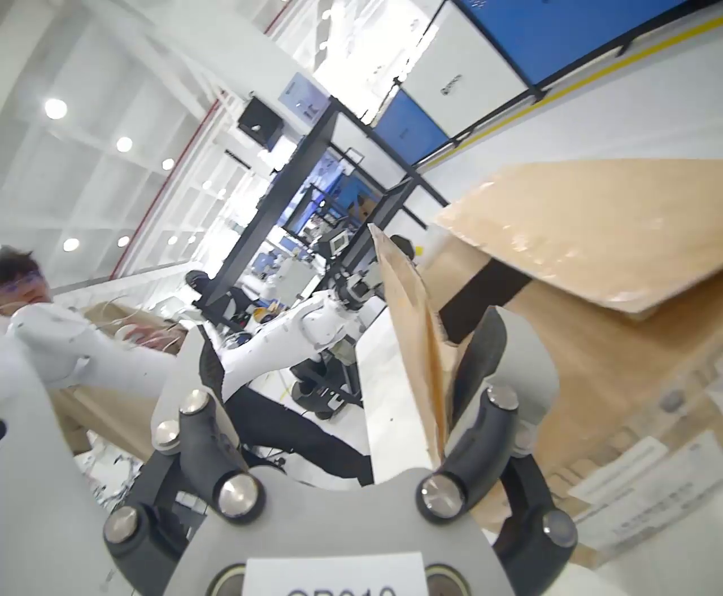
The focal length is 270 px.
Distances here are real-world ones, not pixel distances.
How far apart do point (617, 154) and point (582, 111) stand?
0.659m

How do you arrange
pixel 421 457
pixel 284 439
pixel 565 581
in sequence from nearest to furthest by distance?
pixel 565 581
pixel 421 457
pixel 284 439

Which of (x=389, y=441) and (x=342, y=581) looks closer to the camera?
(x=342, y=581)

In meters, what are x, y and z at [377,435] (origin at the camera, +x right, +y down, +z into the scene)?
(0.057, 0.260, 0.517)

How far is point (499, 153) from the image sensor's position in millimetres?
2226

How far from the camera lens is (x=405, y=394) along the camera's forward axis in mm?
517

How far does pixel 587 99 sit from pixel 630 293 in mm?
2374

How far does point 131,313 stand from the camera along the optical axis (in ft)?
3.227

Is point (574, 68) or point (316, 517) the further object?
point (574, 68)

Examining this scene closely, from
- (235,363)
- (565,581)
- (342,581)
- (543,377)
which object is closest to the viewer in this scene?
(342,581)

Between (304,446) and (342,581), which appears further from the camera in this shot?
(304,446)

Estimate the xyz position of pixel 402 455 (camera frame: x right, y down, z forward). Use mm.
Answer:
(88, 251, 438)

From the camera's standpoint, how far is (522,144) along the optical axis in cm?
197.5

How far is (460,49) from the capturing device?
7.256 feet

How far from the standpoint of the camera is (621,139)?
118.4 cm

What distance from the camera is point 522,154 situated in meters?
1.900

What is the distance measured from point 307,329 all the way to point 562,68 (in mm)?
2751

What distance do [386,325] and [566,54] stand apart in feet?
8.285

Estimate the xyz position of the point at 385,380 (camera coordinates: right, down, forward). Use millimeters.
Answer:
(82, 181, 600)

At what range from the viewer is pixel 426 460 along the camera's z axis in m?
0.392

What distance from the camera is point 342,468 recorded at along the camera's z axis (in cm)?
115.0

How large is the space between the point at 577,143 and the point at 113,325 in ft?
7.918

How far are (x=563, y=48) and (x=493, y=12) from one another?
56.4 cm
